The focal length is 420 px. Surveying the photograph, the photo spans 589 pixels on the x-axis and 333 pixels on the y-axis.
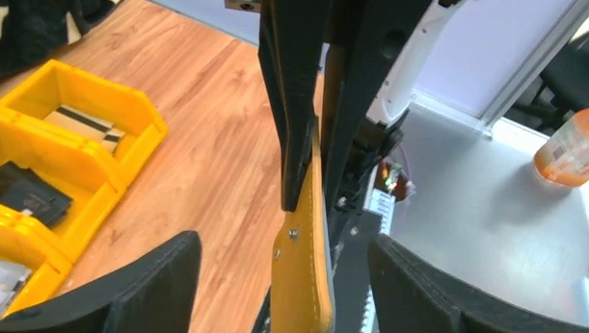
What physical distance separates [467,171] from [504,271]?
0.677 feet

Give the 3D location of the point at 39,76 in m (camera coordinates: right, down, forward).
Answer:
(-0.343, -0.121, 0.549)

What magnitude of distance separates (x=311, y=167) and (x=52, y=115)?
1.872ft

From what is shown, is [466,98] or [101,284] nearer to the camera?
[101,284]

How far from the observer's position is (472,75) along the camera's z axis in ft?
2.828

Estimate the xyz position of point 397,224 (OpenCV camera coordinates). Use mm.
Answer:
(160, 91, 651)

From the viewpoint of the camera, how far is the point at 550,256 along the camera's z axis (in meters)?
0.701

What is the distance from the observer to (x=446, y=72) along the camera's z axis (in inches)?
34.37

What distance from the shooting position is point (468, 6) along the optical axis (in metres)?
0.776

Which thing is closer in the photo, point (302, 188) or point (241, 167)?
point (302, 188)

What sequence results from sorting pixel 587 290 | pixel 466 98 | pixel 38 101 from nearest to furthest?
1. pixel 38 101
2. pixel 587 290
3. pixel 466 98

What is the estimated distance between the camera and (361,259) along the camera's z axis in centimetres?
58.5

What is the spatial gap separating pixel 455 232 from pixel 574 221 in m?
0.278

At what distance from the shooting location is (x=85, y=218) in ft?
1.531

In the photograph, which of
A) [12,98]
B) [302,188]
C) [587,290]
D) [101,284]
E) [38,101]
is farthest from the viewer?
[587,290]

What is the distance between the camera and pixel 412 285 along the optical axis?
0.096m

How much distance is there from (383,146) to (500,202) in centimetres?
29.6

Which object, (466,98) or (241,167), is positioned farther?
(466,98)

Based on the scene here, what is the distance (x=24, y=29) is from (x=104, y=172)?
0.907 feet

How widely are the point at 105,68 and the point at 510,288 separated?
0.738m

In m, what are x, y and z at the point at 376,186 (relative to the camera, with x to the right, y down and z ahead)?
(0.135, 0.033, 0.694)

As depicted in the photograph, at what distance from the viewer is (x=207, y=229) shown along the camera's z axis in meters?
0.552

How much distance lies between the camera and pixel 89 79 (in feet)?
1.871
